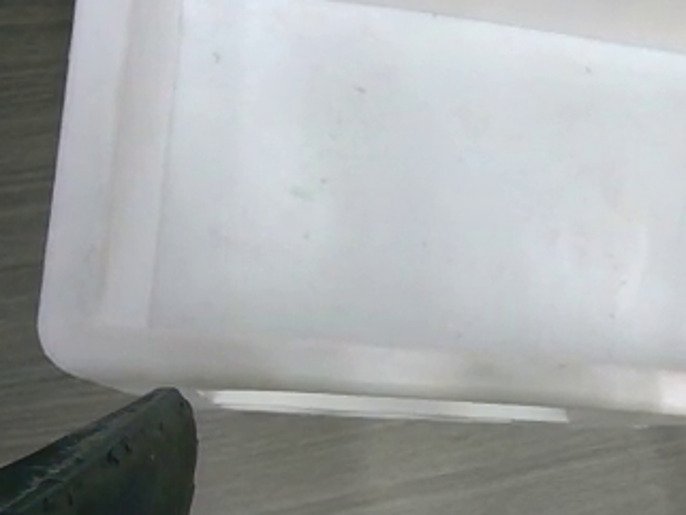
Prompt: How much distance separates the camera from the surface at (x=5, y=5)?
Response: ~43.8 cm

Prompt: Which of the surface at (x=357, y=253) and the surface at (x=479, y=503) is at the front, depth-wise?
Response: the surface at (x=357, y=253)

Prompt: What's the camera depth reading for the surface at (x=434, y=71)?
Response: ~23.1 cm

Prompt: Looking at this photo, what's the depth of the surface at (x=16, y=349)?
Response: ~41.4 cm

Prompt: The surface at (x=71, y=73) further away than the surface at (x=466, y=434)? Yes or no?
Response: no

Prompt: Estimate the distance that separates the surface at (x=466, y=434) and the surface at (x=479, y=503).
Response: ~3.2 cm

